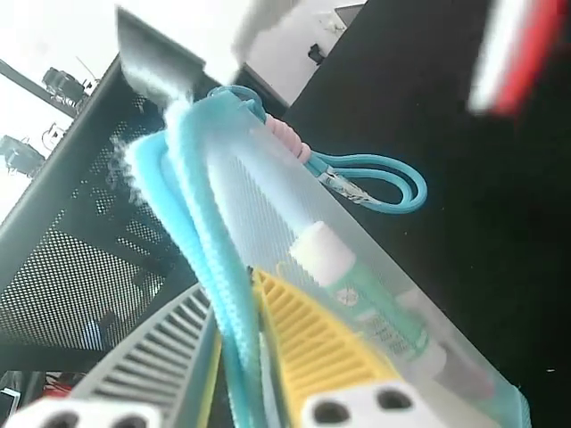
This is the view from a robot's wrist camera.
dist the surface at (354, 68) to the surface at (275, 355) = 0.292 meters
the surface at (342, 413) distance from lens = 0.073 meters
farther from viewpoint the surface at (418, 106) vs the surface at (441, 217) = the surface at (418, 106)
